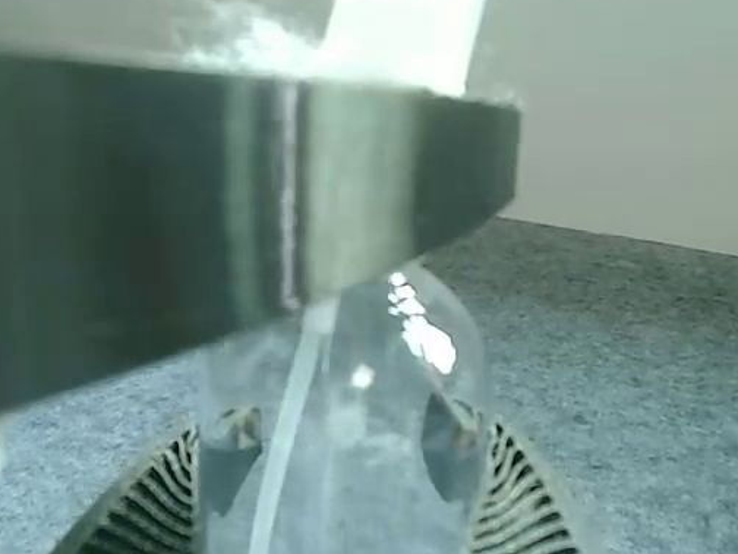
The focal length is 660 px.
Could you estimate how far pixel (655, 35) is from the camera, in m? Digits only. 0.375
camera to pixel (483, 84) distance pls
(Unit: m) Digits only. 0.434
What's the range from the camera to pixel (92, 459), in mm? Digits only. 278
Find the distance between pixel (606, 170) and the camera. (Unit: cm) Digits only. 42.2
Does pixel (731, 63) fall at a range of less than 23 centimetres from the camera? No.
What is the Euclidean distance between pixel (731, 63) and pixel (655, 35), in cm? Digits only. 4.3
